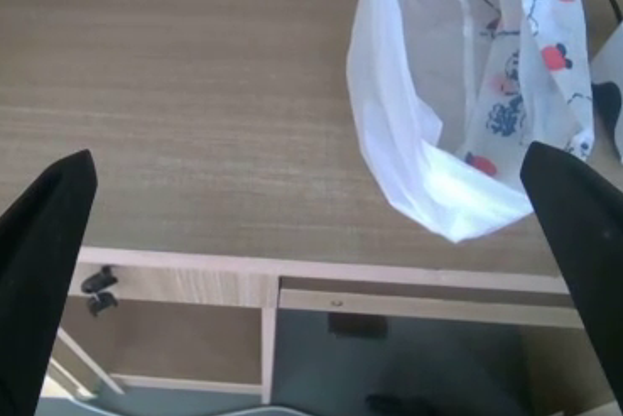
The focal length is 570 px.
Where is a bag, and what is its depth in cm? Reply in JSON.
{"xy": [466, 49], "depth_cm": 54.5}
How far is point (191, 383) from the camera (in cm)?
99.2
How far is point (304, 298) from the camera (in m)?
0.537
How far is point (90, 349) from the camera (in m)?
0.855
